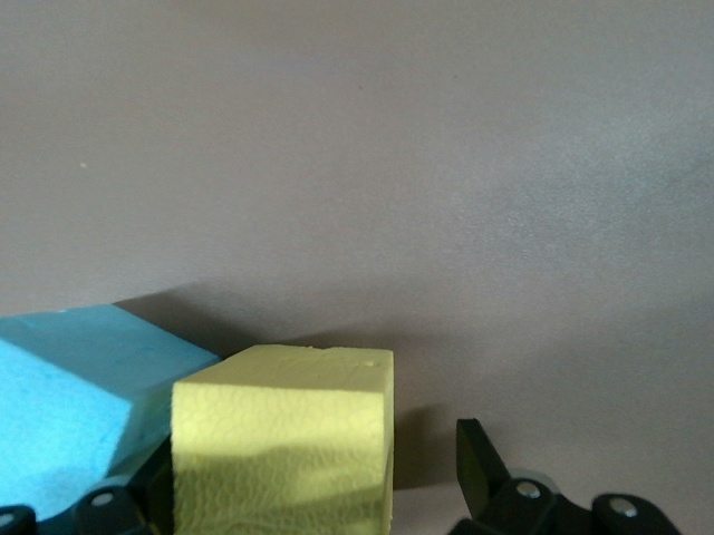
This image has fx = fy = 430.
Tell me how far into the scene the spot at 77,161 sits, measured from the camera.
194 millimeters

camera to the spot at 103,279 distance pls
193 millimeters

For this image, is the spot at 337,185 less than 90 millimeters away from the camera? Yes or no?
no

At what distance from the camera does the spot at 84,465 appear?
121 millimeters

Depth of the spot at 620,255 from the viewer?
166 millimeters

